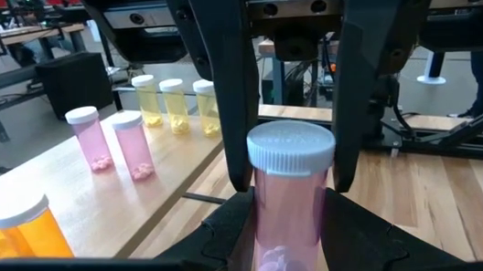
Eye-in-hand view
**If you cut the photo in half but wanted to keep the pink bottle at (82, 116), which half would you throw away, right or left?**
right

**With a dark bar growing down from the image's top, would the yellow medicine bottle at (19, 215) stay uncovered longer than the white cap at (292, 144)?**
yes

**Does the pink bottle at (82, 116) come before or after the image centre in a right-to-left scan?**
after

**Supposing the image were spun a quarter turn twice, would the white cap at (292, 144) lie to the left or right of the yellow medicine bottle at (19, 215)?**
left

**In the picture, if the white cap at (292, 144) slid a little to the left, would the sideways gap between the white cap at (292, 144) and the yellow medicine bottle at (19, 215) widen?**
no

